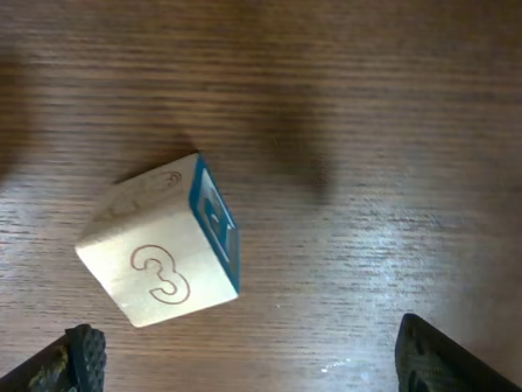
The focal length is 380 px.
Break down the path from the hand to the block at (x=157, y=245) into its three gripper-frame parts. Left 0.017 metres, then up 0.027 metres, then forward 0.004 metres.
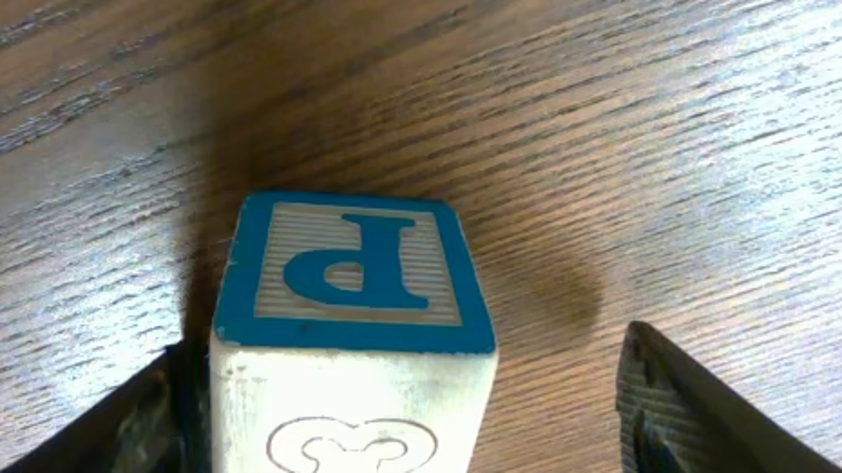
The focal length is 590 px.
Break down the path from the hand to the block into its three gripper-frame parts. Left 0.004 metres, then up 0.027 metres, then back 0.025 metres.
